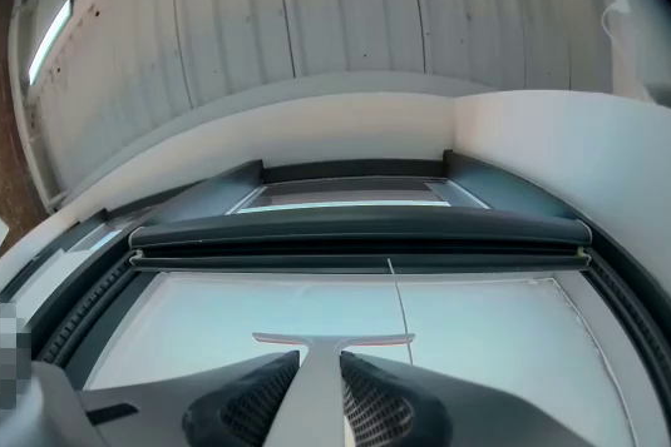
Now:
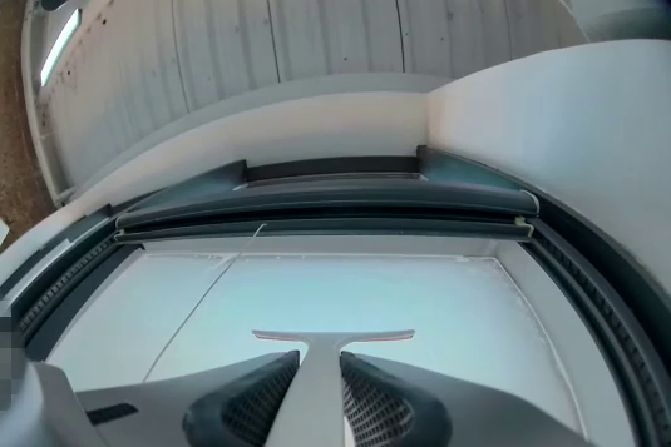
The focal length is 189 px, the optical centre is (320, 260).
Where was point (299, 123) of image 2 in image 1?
[321, 122]
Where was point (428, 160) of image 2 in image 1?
[457, 166]
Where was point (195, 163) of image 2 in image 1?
[201, 164]
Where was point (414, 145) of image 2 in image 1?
[440, 149]
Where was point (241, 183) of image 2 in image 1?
[259, 185]
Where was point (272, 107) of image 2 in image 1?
[292, 103]
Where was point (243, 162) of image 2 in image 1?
[259, 162]
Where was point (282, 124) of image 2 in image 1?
[303, 123]
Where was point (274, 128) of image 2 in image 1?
[293, 126]
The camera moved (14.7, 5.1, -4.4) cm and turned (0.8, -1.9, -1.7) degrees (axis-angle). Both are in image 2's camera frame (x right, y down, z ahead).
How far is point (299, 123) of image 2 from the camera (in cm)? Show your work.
Match in image 1: (321, 122)
Lens distortion: too large to triangulate
Estimated depth: about 77.2 cm
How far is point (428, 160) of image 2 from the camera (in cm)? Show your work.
Match in image 1: (457, 166)
Lens distortion: too large to triangulate
Estimated depth: about 64.1 cm
